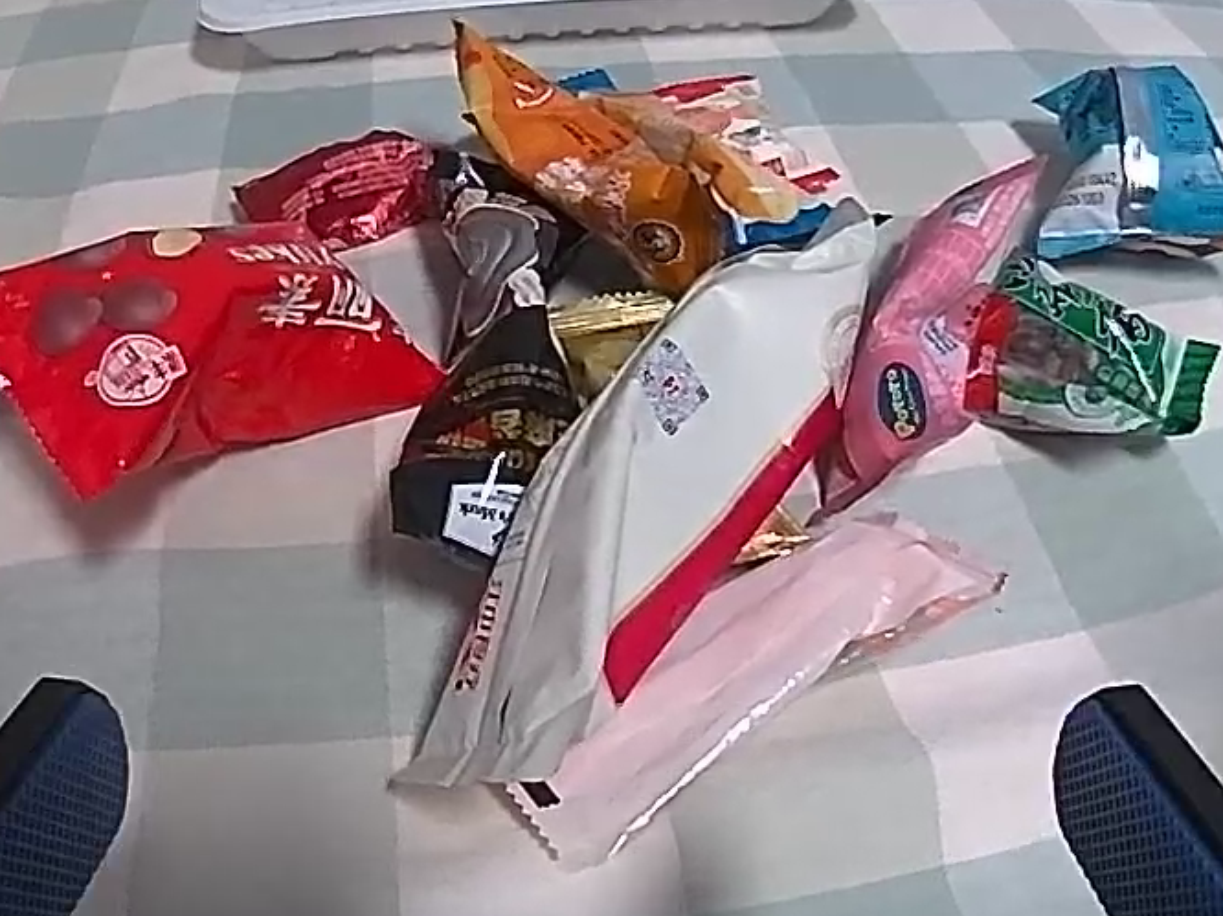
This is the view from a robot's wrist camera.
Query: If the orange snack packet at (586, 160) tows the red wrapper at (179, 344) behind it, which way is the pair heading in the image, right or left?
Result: Right.
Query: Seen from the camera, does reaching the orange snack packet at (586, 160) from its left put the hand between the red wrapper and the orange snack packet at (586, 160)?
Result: Yes.
